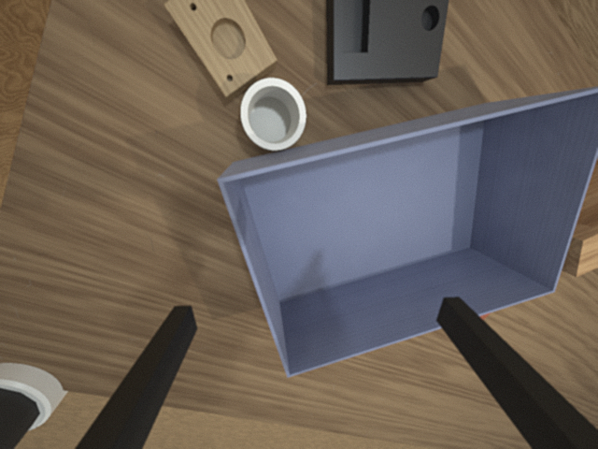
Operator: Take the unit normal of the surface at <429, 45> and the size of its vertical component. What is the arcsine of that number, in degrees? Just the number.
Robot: 90
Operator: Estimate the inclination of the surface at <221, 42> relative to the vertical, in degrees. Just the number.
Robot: 90
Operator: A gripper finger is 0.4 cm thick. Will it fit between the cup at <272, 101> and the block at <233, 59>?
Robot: Yes
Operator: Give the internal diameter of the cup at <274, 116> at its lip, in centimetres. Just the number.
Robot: 3.7
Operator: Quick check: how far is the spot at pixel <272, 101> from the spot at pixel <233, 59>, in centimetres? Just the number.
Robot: 4.1
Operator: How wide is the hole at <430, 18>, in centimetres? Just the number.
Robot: 1.6
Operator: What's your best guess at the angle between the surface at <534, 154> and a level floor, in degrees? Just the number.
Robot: 90
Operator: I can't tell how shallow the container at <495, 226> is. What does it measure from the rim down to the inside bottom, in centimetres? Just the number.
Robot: 8.9
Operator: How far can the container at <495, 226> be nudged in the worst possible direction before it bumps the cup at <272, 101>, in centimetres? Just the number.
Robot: 0.4
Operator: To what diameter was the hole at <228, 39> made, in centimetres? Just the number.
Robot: 2.3
